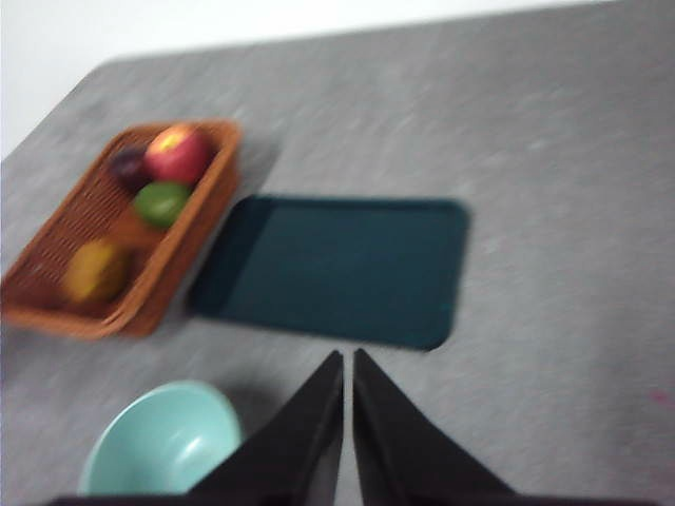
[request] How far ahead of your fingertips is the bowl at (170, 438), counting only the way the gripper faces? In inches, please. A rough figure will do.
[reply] 8
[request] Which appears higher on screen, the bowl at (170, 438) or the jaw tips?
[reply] the jaw tips
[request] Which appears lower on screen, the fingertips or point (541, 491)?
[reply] point (541, 491)
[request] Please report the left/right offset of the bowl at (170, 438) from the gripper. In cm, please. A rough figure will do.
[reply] left 14
